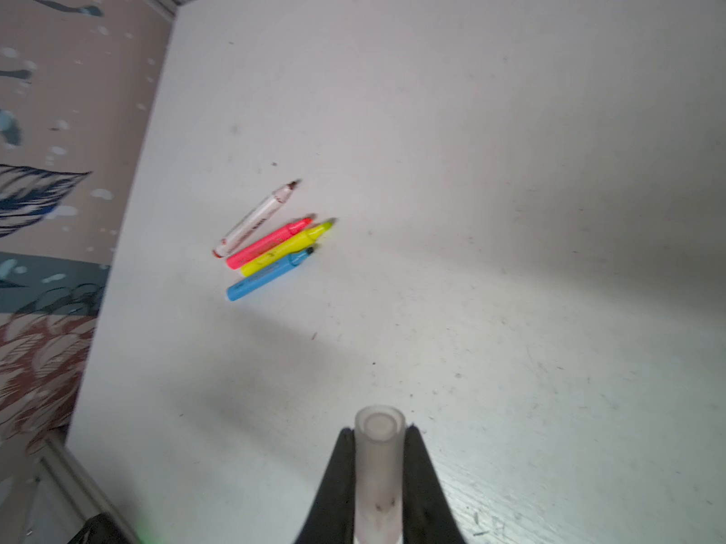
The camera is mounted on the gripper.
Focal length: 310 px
1. Judging from the image, how far is pixel (67, 191) from pixel (152, 308)? Answer in mm.
257mm
2. Say which is nearer to the lens: pixel (589, 187) or pixel (238, 238).
pixel (589, 187)
3. Out of pixel (67, 191) and pixel (140, 361), which one is the farther away?
pixel (67, 191)
4. what's the real distance pixel (80, 74) to pixel (589, 187)
Answer in mm.
709mm
5. From where this photo was taken, how far away is pixel (238, 71)? Answer in mm.
418mm
6. Tell me how far into the scene pixel (152, 308) sits, measured from the camera. Answer in mm.
442mm
